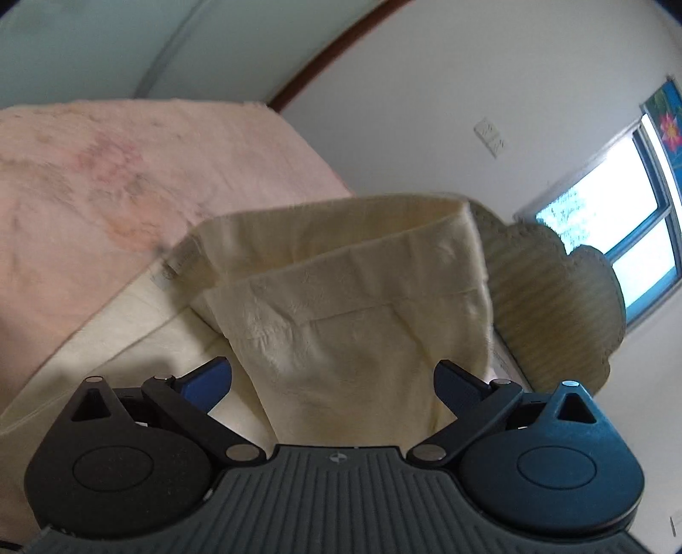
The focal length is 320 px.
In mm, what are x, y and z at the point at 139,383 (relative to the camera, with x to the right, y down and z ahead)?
(-105, 53, 139)

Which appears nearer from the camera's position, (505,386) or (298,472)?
(298,472)

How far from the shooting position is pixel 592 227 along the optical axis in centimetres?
126.3

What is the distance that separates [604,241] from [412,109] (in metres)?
1.257

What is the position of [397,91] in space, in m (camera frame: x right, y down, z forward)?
(0.268, -0.862, 1.224)

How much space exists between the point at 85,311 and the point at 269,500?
0.161m

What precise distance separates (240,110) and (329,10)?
2.723ft

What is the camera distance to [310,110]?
134.7cm

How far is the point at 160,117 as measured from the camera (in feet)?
0.906

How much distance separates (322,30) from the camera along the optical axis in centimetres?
97.7

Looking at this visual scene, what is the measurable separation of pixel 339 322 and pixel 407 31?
4.986ft

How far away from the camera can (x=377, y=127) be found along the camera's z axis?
4.317 ft

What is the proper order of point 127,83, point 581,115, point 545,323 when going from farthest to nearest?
point 545,323 → point 581,115 → point 127,83

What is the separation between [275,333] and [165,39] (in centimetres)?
77.7

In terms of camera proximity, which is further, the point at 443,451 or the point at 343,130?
the point at 343,130

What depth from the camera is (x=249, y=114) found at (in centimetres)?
48.4

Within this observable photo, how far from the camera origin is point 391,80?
1.208 m

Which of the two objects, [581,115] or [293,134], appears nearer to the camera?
[293,134]

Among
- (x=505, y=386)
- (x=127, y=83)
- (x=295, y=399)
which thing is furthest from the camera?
(x=127, y=83)

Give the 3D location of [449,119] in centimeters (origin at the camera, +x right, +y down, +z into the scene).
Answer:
(50.3, -73.1, 122.5)

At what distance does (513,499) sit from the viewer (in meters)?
0.042

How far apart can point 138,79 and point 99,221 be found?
674mm

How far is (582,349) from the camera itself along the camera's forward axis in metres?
1.432
